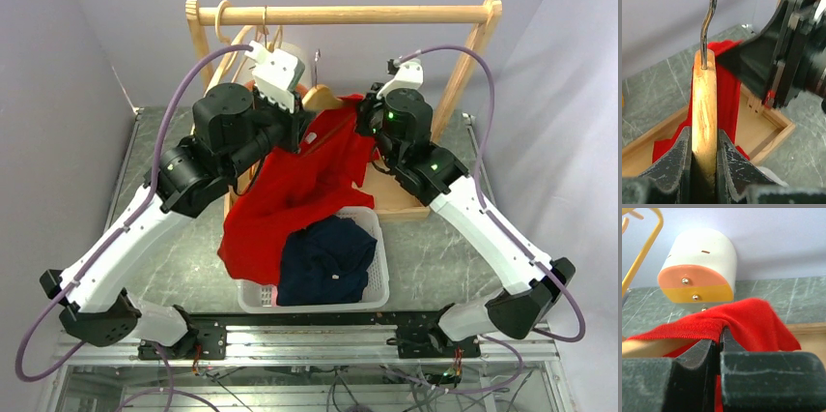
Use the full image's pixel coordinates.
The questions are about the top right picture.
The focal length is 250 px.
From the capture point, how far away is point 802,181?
624mm

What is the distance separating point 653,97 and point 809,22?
0.612 meters

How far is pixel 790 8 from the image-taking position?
193 millimetres

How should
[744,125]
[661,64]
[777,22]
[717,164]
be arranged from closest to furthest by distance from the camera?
[717,164] → [777,22] → [744,125] → [661,64]

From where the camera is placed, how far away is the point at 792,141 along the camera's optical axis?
27.08 inches

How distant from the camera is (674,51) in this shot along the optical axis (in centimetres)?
83.2

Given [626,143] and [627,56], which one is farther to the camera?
[627,56]

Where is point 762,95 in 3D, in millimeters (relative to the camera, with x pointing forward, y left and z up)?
(248, -37, 7)

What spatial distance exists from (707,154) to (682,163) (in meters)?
0.016

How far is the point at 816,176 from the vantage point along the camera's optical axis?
635mm

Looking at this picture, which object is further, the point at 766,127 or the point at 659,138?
the point at 766,127

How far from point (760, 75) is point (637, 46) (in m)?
0.564

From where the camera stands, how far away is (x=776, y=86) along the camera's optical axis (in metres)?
0.223

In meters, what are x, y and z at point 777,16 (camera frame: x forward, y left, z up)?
(0.205, -0.043, 0.070)

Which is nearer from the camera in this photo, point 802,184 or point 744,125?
point 802,184

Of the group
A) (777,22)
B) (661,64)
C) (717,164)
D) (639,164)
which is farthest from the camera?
(661,64)

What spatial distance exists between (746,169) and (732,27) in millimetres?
906

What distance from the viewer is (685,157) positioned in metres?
0.099

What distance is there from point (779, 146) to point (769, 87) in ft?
1.556

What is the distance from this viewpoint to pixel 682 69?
80.3 cm

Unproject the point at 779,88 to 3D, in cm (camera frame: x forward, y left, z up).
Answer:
(22.0, -4.8, 1.1)

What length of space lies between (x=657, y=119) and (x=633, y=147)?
120 millimetres

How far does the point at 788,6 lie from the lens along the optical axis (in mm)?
194
